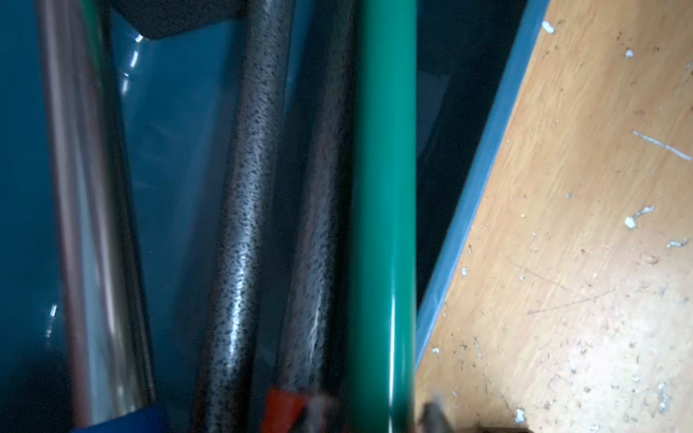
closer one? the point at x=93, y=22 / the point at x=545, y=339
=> the point at x=93, y=22
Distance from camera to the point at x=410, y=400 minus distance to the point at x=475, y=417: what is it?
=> around -0.090 m
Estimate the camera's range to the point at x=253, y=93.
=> around 0.151 m
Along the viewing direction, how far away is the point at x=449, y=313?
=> around 0.181 m
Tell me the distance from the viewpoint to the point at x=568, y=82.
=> around 0.177 m
